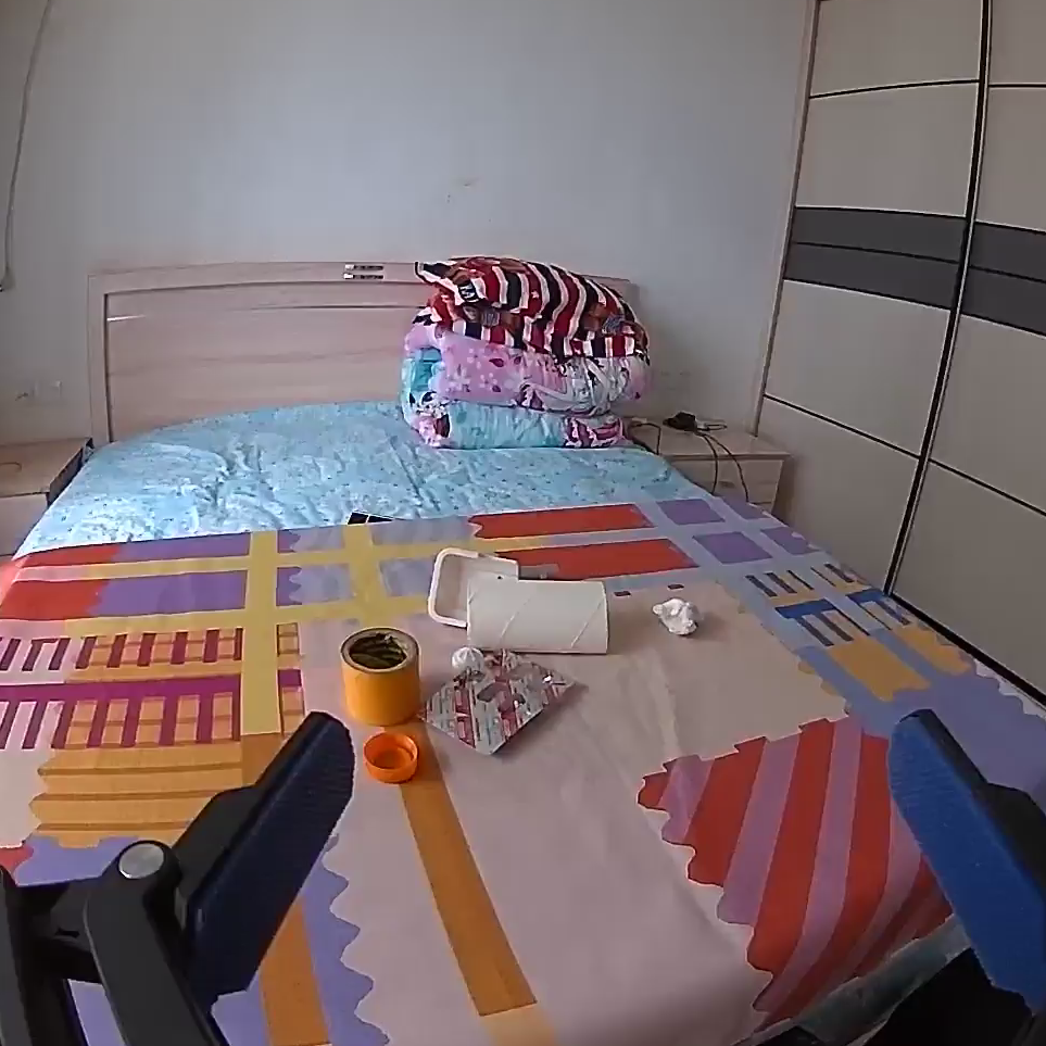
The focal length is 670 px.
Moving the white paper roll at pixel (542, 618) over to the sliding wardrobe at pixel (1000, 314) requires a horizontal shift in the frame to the right.
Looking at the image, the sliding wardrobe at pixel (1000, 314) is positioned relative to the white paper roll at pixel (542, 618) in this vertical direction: up.
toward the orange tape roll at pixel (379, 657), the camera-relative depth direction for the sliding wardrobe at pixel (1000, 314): closer
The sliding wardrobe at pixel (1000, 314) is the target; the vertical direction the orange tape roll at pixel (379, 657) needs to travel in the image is up.
